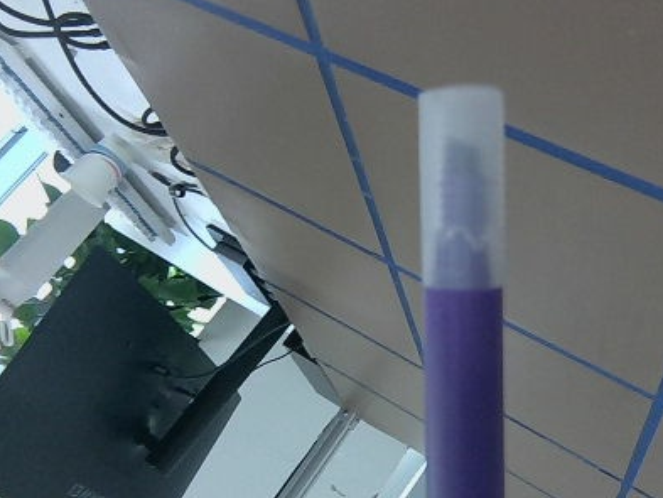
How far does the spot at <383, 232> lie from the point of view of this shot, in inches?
Approximately 24.3 inches.
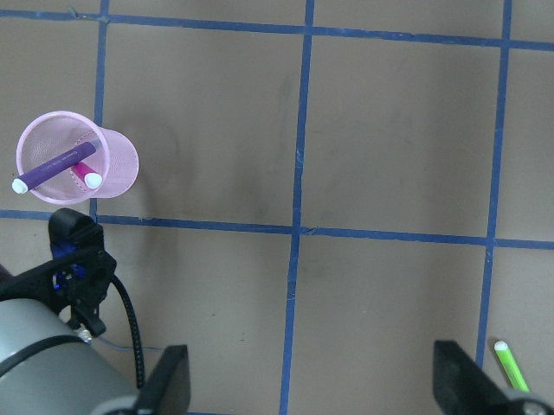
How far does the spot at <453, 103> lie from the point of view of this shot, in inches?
Approximately 19.1 inches.
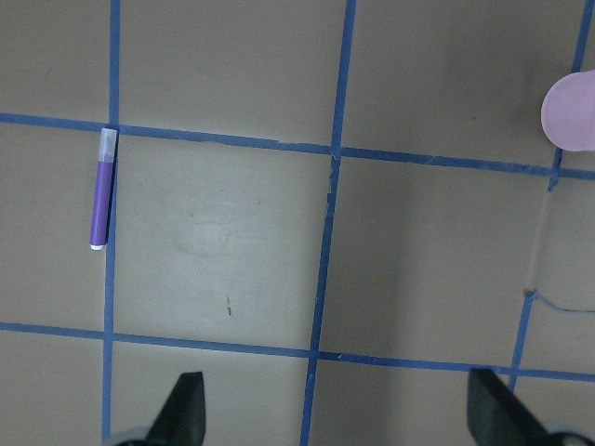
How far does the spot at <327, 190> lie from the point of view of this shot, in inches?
Approximately 18.8 inches.
